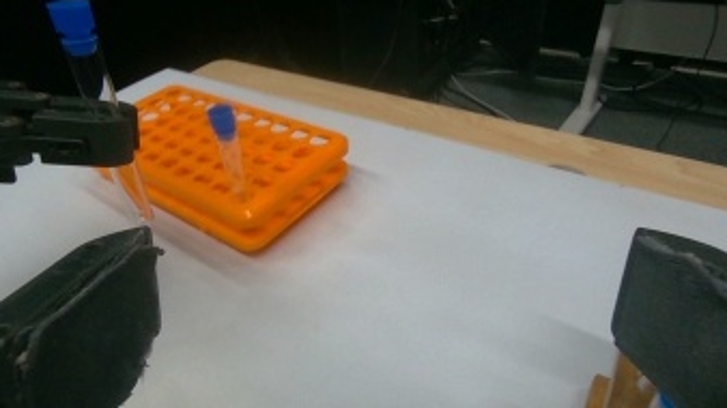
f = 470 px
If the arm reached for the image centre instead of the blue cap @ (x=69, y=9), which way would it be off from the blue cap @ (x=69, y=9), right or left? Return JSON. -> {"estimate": "right"}
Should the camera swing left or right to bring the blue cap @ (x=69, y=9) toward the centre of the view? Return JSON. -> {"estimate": "left"}
